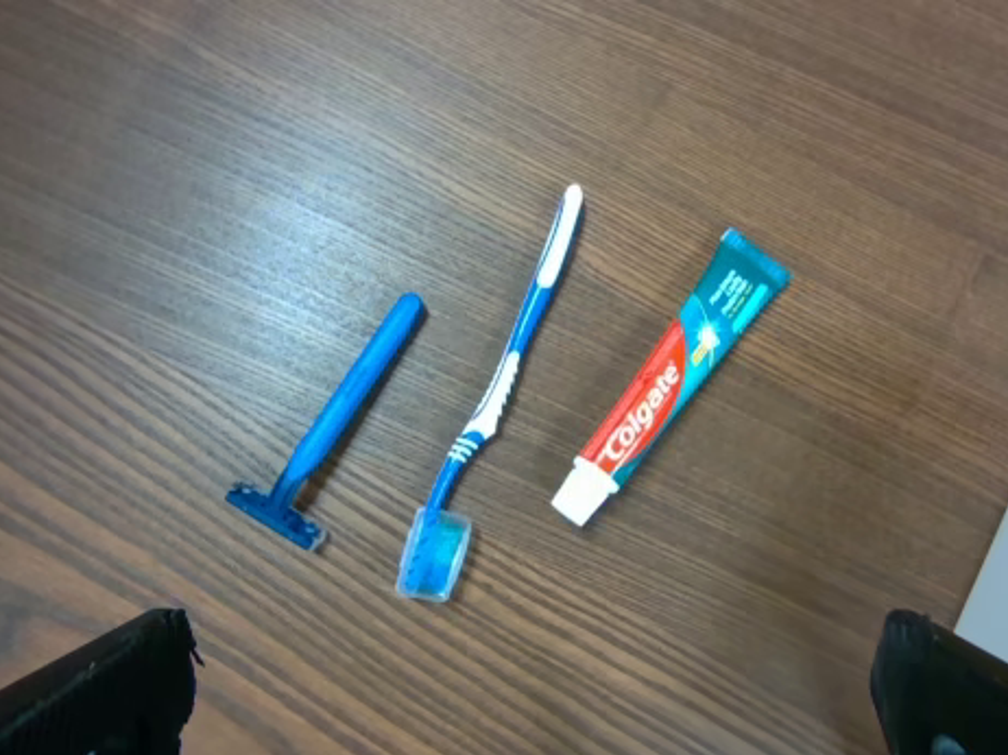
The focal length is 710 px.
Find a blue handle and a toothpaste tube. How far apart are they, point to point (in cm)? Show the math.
Blue handle: at (398, 326), depth ~ 29.5 cm
Toothpaste tube: at (742, 282), depth ~ 30.6 cm
Difference across the image ~ 14.8 cm
Depth difference = 30.6 - 29.5 = 1.1 cm
Straight-line distance = sqrt(difference across the image**2 + depth difference**2) = sqrt(14.8**2 + 1.1**2) = 14.8 cm
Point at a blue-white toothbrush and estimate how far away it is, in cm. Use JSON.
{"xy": [437, 542], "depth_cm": 28.1}
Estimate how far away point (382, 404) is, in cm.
30.2
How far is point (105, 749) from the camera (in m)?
0.080
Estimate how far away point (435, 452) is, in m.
0.301
